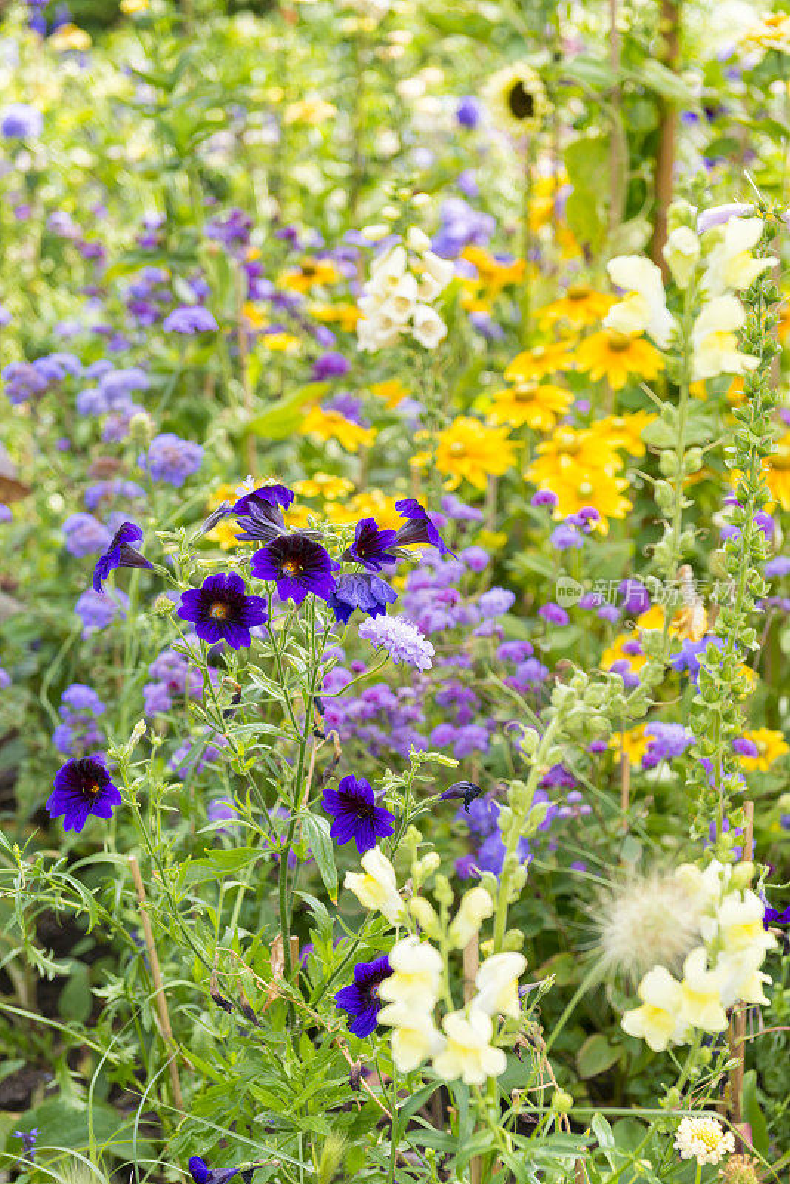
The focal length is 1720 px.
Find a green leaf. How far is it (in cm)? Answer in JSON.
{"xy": [323, 851], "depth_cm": 94.0}
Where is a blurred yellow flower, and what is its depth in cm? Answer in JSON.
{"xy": [617, 357], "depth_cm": 152.9}
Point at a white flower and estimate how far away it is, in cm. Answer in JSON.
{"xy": [639, 299], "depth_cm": 94.1}
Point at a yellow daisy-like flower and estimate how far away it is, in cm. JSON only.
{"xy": [573, 455], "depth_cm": 143.9}
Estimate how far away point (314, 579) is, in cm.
91.2
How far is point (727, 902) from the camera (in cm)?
81.0
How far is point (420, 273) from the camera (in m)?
1.433
